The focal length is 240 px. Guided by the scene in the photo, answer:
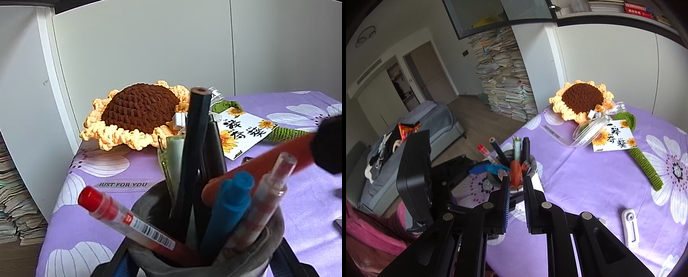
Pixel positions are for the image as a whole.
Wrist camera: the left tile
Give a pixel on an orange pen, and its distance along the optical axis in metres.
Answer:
(268, 160), 0.078 metres

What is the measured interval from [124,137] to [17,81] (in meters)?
0.493

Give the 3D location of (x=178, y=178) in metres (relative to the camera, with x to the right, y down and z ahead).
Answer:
(0.003, 0.018, 0.105)

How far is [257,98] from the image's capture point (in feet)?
1.719

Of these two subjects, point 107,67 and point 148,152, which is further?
point 107,67

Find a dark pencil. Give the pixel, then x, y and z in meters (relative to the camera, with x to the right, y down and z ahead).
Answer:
[194,144], at (0.008, 0.002, 0.083)

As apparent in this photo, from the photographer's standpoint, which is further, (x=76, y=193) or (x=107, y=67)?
(x=107, y=67)

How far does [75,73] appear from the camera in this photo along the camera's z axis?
0.665 meters

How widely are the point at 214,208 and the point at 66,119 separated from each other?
0.702 m

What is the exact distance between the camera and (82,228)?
9.29 inches

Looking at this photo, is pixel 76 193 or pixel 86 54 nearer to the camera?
pixel 76 193

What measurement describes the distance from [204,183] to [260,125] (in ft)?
0.813

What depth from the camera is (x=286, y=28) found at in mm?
670

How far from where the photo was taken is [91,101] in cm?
70.9

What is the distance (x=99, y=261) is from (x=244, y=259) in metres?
0.165

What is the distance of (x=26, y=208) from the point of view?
2.753ft

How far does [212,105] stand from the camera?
0.392m

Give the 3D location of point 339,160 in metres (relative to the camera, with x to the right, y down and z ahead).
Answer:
(0.051, 0.005, 0.060)

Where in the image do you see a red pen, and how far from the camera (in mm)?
(128, 221), 80 mm

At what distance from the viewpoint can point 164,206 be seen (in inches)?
4.65
